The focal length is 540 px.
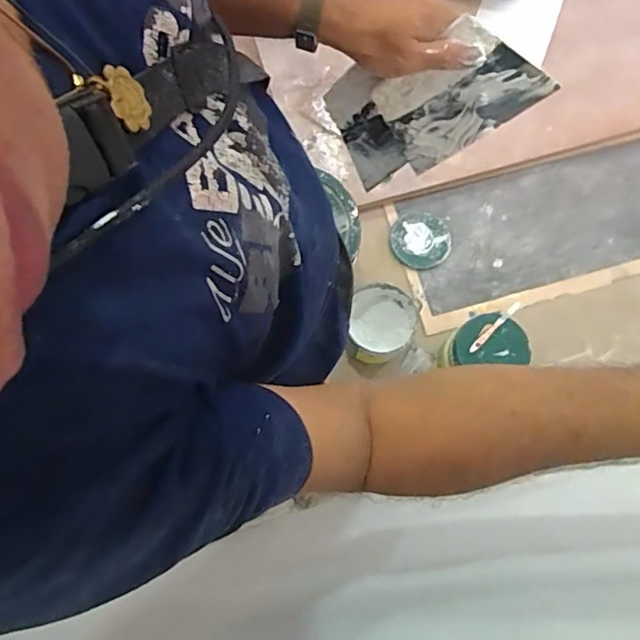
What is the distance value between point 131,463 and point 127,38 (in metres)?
0.182

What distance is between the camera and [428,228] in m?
1.492

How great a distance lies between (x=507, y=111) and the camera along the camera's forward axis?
467mm

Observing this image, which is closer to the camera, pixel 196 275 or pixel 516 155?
pixel 196 275

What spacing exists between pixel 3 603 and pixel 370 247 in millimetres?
1371

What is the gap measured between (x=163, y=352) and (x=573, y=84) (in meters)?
1.684

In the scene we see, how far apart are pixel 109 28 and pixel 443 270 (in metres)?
1.312

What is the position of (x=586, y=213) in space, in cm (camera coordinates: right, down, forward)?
(73.1, -29.3, 147.0)

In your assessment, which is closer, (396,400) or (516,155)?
(396,400)

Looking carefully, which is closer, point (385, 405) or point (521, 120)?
point (385, 405)

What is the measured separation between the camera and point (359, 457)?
13.63 inches

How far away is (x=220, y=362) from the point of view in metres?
0.267

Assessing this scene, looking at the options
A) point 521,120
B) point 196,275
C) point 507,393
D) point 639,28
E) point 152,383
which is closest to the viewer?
point 152,383

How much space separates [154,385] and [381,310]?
1.141m

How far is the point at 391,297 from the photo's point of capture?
1.335 metres

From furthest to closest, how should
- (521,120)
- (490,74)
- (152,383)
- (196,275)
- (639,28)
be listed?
1. (639,28)
2. (521,120)
3. (490,74)
4. (196,275)
5. (152,383)

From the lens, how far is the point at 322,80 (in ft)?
5.047

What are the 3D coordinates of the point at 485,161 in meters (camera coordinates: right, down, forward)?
(0.450, -0.430, 1.455)

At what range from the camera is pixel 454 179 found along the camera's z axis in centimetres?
147.4

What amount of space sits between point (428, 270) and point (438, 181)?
9.54 inches

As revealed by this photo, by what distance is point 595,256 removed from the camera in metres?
1.463

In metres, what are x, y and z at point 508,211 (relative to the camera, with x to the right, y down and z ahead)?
(0.536, -0.307, 1.521)

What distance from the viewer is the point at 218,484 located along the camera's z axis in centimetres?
25.5
